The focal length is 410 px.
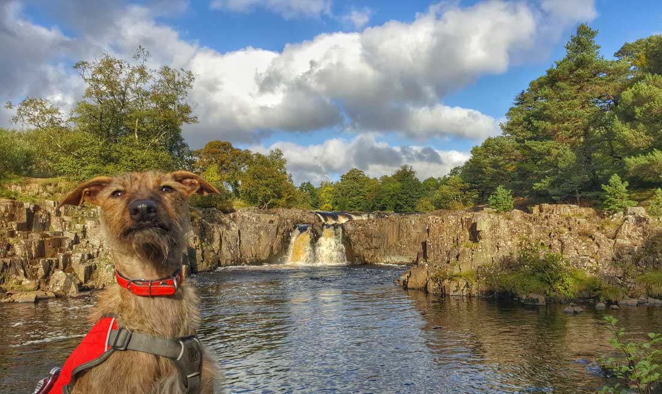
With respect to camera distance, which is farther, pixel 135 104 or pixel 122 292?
pixel 135 104

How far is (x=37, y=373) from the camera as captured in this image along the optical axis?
10414 millimetres

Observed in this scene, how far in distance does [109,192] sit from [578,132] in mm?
49078

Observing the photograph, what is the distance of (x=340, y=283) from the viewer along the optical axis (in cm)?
2656

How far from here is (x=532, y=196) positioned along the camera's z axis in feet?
155

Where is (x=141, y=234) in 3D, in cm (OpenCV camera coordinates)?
(-138, 28, 303)

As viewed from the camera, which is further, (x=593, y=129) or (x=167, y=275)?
(x=593, y=129)

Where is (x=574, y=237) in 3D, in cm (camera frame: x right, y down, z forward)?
(1209, 203, 2058)

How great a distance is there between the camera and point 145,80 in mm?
40781

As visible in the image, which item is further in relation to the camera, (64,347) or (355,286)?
(355,286)

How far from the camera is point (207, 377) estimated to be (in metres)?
3.44

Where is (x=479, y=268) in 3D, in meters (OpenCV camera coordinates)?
(7.44, 3.58, 20.70)

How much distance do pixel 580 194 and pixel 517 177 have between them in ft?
41.8

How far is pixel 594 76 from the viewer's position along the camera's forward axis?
44.0 m

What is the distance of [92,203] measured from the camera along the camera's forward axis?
11.2 ft

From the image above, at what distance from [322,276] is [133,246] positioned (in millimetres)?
27727

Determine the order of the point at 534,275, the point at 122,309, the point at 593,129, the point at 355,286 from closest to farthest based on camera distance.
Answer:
the point at 122,309 → the point at 534,275 → the point at 355,286 → the point at 593,129

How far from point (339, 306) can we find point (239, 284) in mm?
10268

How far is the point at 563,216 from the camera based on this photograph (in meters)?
23.6

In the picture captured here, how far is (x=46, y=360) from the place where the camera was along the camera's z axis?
37.4ft

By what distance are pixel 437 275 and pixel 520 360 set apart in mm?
10674

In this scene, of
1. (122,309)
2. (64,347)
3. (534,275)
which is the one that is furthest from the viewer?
(534,275)

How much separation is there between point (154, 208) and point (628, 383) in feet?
31.5
